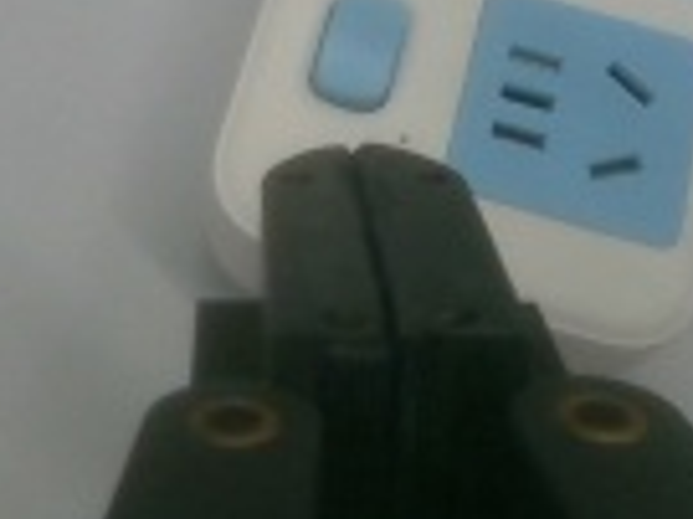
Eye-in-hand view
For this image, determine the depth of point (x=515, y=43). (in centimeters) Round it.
~17cm.
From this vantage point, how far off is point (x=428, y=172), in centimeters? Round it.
~11cm.
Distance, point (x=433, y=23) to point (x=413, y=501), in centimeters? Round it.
~10cm.
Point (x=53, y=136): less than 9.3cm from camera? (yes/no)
No.
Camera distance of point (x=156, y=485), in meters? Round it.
~0.07m.
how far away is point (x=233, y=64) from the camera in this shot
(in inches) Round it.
~8in.
